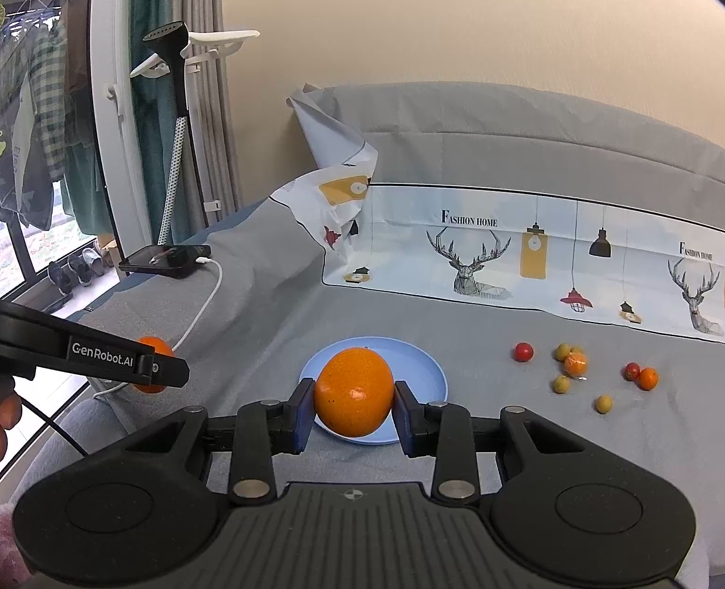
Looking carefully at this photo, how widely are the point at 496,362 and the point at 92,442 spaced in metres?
0.57

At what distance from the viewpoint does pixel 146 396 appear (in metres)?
0.32

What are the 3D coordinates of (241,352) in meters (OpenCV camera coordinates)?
(-0.180, 0.085, 0.492)

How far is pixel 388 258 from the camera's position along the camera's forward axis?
80.8 centimetres

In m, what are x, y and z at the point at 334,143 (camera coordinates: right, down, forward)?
(-0.064, -0.353, 0.759)

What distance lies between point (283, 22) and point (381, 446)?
113.9 cm

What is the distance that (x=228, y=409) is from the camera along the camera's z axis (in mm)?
434

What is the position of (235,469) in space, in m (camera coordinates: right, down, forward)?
(-0.026, 0.036, 0.062)

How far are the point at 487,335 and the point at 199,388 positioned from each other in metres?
0.46

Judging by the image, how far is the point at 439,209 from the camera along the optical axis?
0.76 metres

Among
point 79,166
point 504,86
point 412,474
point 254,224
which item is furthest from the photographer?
point 79,166

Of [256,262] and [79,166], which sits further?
[79,166]

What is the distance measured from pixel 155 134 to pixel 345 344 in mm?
862

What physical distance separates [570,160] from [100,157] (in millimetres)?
1325

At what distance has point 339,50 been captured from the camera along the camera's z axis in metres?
0.81

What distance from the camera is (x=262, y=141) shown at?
3.407 ft

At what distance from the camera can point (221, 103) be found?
95.7cm

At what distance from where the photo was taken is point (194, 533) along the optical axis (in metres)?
0.04

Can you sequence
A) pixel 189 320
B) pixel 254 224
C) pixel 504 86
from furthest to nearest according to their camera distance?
pixel 504 86
pixel 254 224
pixel 189 320

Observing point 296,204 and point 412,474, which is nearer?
point 412,474

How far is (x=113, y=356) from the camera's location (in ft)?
0.38

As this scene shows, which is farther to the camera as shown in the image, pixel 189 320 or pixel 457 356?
pixel 457 356

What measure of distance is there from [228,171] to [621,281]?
47.12 inches
